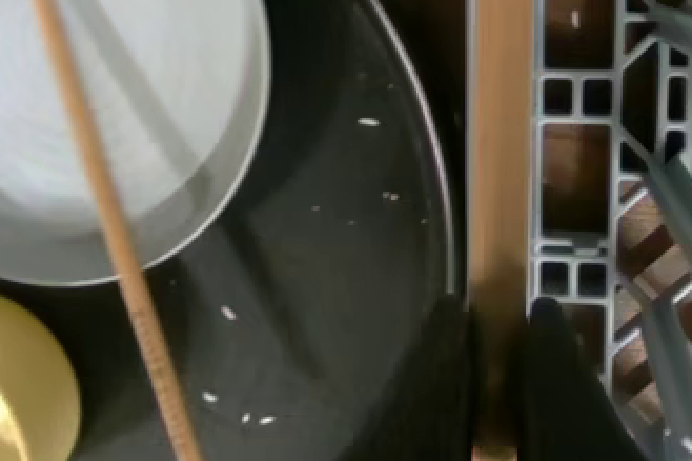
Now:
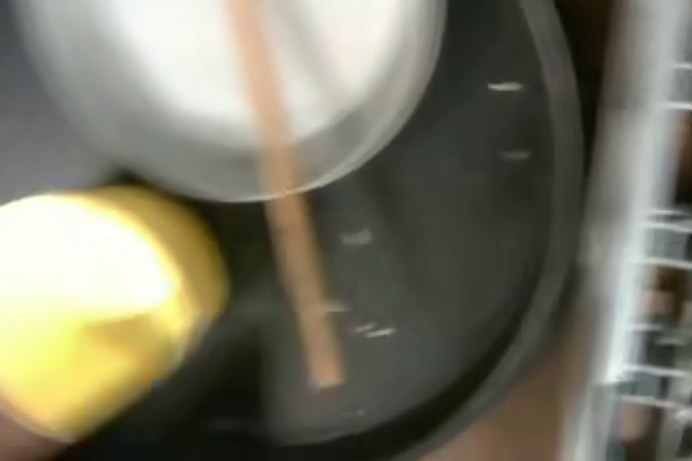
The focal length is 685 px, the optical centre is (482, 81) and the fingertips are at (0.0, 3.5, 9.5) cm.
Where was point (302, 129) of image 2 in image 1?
[150, 193]
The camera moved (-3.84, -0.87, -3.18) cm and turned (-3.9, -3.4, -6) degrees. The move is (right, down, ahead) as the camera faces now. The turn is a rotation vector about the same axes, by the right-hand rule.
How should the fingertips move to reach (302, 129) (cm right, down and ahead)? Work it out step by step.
In image 1: (150, 193)
Lens distortion: small
Corrected for the turn = (150, 193) rotated by (3.9, 3.4, 6) degrees = (194, 111)
Parallax in x = 194 - 302 = -108 px
Pixels from centre = 194 - 482 = -288 px
Depth = (focal length * move right - pixels from centre * move ahead) / parallax = (685 * (-3.84) - (-288) * (-3.18)) / (-108) = (-2630.4 - 915.84) / (-108) = -3546.24 / (-108) = 32.8 cm
Right of the camera = (x - centre x) * depth / focal length = (302 - 482) * 32.8 / 685 = -8.6 cm
Down from the camera = (y - centre y) * depth / focal length = (129 - 81) * 32.8 / 685 = 2.3 cm
From the fingertips = (right, down, depth) - fingertips = (-8.6, 2.3, 32.8) - (0.0, 3.5, 9.5) = (-8.6, -1.2, 23.3) cm
If I closed now, would that point be between the fingertips? no
